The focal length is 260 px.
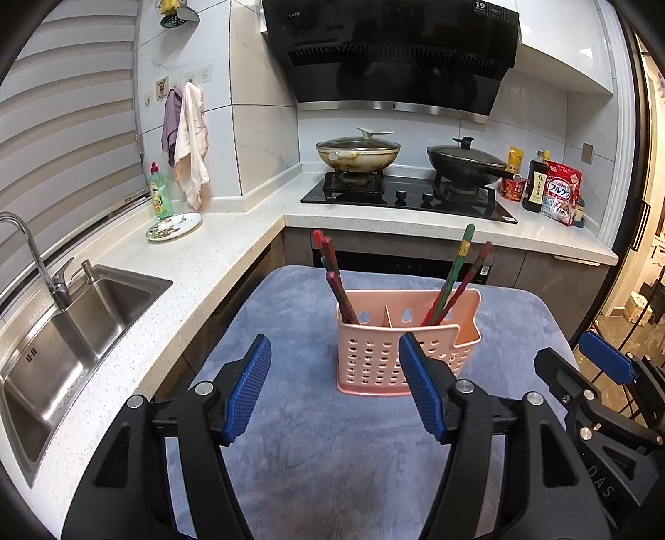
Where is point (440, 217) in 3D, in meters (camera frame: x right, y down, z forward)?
(0.324, -0.158, 0.718)

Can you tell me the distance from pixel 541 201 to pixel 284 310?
1084mm

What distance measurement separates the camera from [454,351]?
0.919 ft

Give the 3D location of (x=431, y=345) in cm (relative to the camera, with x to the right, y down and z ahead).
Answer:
(11.2, 8.7, 26.9)

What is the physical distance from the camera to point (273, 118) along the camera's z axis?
86.5 centimetres

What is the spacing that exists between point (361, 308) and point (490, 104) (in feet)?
3.58

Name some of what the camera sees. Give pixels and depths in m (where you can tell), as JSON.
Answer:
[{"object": "pink perforated utensil holder", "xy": [378, 357], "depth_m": 0.284}, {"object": "blue-grey cloth", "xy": [315, 448], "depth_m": 0.266}, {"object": "plate", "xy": [174, 226], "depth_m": 0.701}, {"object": "steel sink", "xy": [62, 344]}, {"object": "green soap bottle", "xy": [160, 192], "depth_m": 0.752}]

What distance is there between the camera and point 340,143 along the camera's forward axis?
0.82 metres

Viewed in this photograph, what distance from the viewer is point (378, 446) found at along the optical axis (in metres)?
0.27

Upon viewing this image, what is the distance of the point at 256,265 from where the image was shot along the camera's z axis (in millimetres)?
621

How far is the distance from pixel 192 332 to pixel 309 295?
24.3 centimetres

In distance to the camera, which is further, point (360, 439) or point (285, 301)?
point (285, 301)

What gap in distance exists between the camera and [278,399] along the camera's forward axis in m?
0.33

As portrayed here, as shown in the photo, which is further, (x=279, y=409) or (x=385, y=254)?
(x=385, y=254)

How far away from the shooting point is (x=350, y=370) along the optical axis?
1.014ft

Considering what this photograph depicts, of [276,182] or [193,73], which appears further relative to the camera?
[276,182]

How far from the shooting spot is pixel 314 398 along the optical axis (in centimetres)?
32.8

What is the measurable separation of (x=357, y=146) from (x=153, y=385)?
86.4 centimetres
